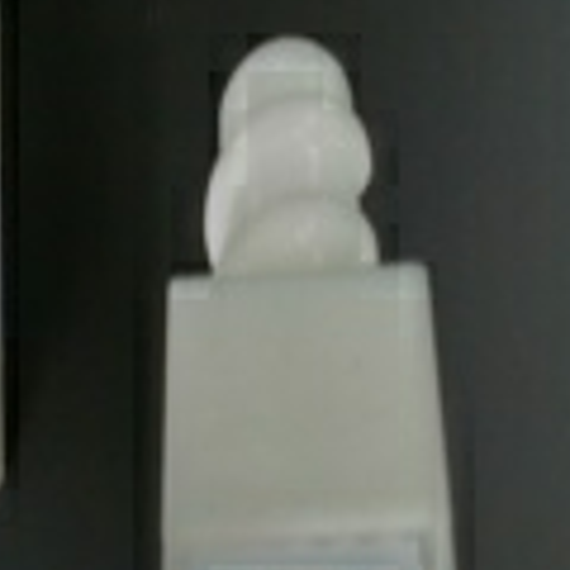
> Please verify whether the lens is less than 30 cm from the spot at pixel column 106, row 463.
yes
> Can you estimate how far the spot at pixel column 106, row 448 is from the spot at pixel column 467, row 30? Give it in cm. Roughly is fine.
around 10 cm
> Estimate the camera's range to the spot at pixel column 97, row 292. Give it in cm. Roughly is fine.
around 17 cm
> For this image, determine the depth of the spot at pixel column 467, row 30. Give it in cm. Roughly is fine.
around 18 cm
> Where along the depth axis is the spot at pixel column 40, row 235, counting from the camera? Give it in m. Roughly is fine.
around 0.17 m
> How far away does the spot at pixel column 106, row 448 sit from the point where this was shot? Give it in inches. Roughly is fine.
around 7 in
